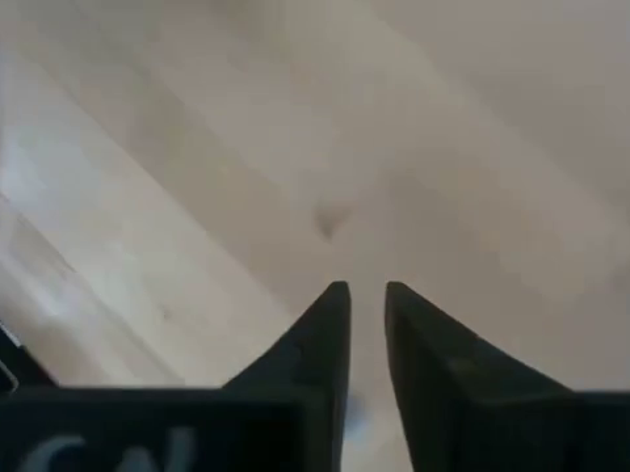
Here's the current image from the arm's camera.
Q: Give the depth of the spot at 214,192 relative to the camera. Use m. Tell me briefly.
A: Approximately 0.23 m.
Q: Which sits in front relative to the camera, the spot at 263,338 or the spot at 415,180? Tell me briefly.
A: Should be the spot at 415,180.
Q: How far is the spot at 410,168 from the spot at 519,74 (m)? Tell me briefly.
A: Straight line: 0.06 m.
